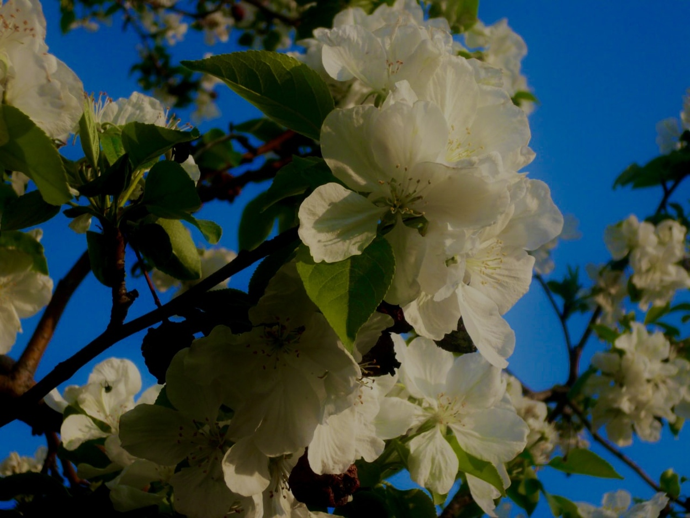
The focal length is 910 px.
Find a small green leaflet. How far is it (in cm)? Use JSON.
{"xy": [275, 86], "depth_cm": 20.3}
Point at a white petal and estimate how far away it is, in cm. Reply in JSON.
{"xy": [486, 326], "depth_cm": 20.5}
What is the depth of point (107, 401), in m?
0.291
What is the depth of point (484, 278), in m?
0.213
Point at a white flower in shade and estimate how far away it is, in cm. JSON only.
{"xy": [396, 189], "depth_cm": 19.4}
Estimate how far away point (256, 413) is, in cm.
20.1
